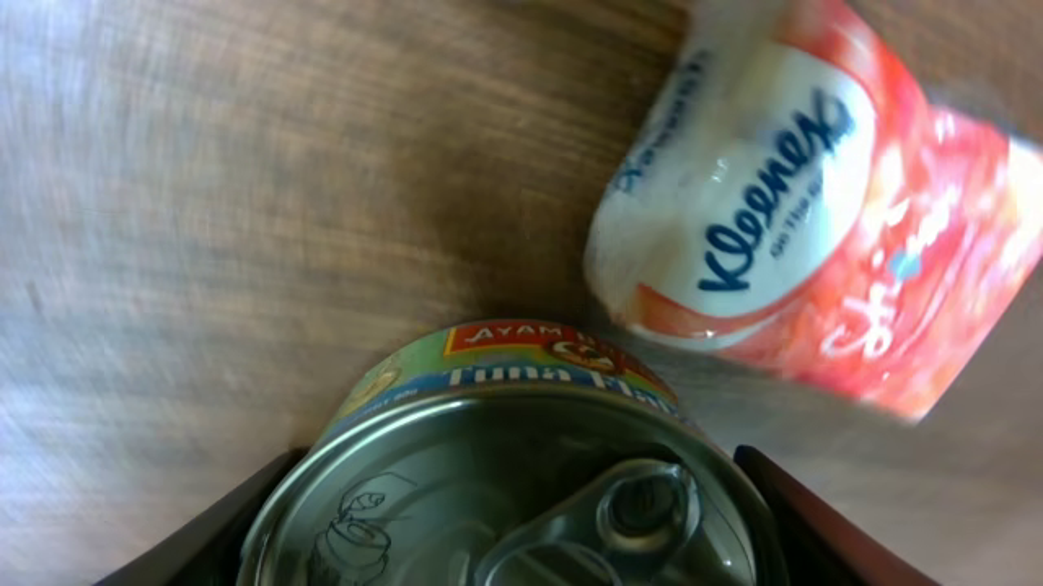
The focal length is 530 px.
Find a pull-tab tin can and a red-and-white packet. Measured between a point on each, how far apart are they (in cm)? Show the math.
Pull-tab tin can: at (509, 469), depth ≈ 6.9 cm
Red-and-white packet: at (817, 244), depth ≈ 7.5 cm
Gap across the image ≈ 5.3 cm
Depth gap = 7.5 - 6.9 = 0.6 cm
Straight-line distance = √(gap across the image² + depth gap²) = √(5.3² + 0.6²) = 5.3 cm
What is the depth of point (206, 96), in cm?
7.6
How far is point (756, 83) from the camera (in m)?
0.066
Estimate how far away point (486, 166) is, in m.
0.091
